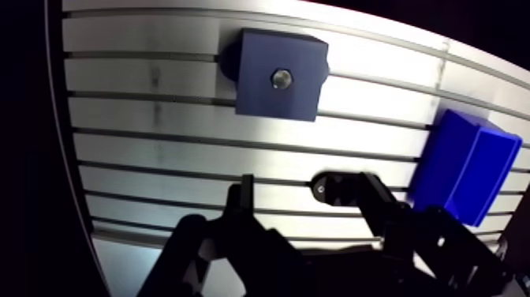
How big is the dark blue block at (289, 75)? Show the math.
Actual size ≈ 7.6 cm
Endpoints: (239, 71), (324, 79)
Size in the image = √((324 − 239)² + (79 − 71)²) = 85 px
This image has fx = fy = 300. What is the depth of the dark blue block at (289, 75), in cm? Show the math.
Distance from the camera = focal length × actual size ÷ size in the image = 300 × 7.6 ÷ 85 = 26.8 cm
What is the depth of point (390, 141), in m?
0.37
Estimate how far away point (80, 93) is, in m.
0.33
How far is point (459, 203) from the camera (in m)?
0.40
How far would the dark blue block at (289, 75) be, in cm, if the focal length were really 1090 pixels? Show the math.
Distance from the camera = focal length × actual size ÷ size in the image = 1090 × 7.6 ÷ 85 = 97.5 cm
